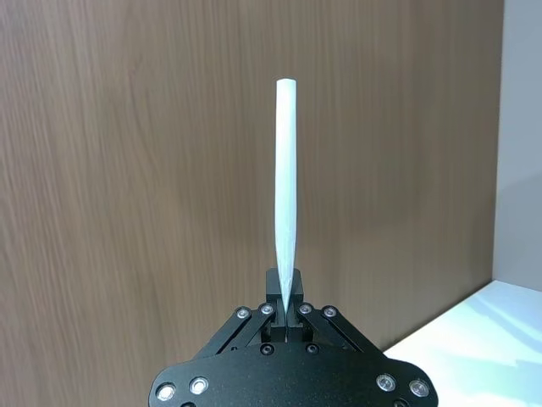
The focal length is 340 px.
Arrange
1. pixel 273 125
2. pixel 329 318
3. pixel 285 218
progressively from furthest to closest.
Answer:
pixel 273 125
pixel 285 218
pixel 329 318

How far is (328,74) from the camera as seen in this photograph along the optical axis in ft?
1.252

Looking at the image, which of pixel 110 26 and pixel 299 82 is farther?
pixel 299 82

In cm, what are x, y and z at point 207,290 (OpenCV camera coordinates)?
(-5.9, 8.4, 30.3)

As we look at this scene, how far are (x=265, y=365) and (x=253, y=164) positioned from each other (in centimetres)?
23.1

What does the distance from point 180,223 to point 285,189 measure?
14.3cm

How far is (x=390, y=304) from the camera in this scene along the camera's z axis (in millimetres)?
500

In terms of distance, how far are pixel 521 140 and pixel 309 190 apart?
19.16 inches

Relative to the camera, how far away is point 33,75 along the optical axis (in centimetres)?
21.9

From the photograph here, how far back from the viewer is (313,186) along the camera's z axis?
14.94 inches

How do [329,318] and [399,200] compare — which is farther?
[399,200]

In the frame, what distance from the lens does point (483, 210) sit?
677 mm

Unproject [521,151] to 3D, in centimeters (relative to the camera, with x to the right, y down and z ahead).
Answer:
(46.1, -8.7, 61.2)

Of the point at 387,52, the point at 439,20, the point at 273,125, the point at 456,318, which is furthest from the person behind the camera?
the point at 456,318

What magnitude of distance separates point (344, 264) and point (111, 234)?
10.98 inches

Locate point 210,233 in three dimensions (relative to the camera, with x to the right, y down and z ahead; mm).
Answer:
(-56, 32, 302)

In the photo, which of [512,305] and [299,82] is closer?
[299,82]

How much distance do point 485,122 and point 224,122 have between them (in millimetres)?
576

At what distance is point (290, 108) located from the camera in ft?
0.580

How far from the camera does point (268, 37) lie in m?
0.333

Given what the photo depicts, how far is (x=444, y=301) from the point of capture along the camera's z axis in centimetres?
62.0

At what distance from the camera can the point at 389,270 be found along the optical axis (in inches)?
19.36

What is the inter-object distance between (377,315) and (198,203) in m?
0.326
